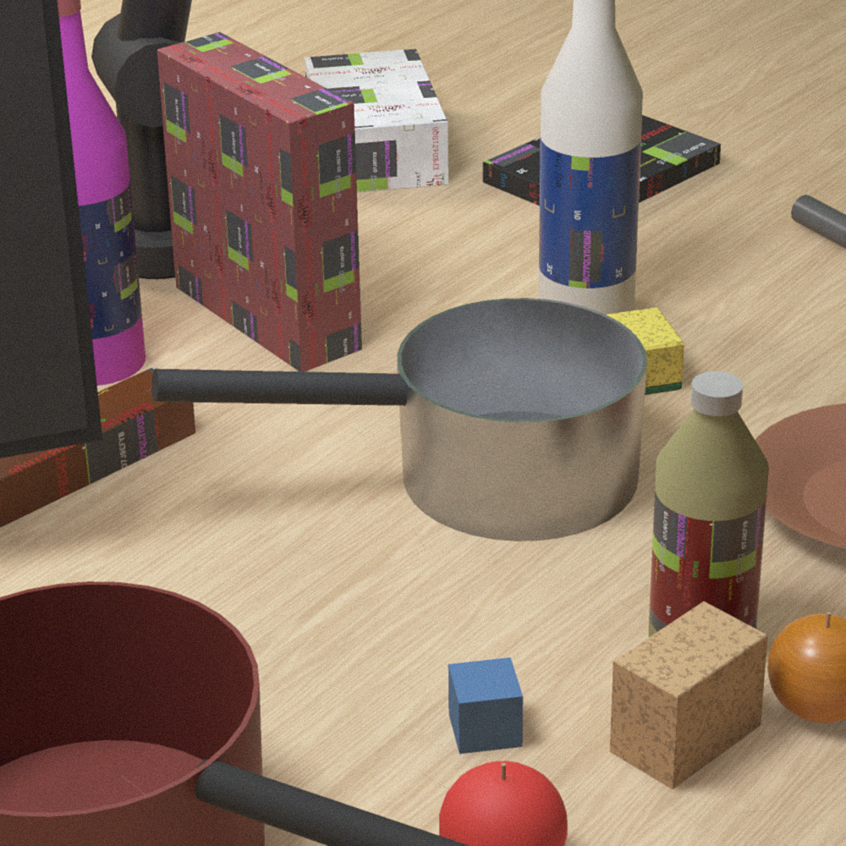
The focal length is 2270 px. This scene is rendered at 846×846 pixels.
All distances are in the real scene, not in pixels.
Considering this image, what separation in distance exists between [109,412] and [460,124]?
0.626 metres

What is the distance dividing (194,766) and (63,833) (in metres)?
0.200

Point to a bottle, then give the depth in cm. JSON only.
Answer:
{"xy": [709, 510], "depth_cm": 133.9}

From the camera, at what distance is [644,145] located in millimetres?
2009

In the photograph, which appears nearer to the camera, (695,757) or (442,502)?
(695,757)

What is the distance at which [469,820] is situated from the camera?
1.204 m

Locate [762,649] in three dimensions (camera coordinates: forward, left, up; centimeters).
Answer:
(131.7, -19.7, -13.1)

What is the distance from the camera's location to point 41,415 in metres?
1.443

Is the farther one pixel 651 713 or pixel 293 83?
pixel 293 83

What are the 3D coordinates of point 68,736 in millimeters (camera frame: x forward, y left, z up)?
(1337, 209, -185)

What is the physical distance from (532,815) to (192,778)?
18.6cm

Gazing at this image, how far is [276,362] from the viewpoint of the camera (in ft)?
5.678

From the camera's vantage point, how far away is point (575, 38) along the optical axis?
1.663 meters

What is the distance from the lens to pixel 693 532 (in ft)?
4.430

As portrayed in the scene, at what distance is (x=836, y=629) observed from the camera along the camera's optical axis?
4.371 ft

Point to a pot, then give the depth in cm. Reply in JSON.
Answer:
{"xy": [495, 381], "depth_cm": 164.2}

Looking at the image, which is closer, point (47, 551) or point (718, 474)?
point (718, 474)

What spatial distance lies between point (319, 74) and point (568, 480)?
0.682 meters

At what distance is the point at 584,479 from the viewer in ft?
4.938
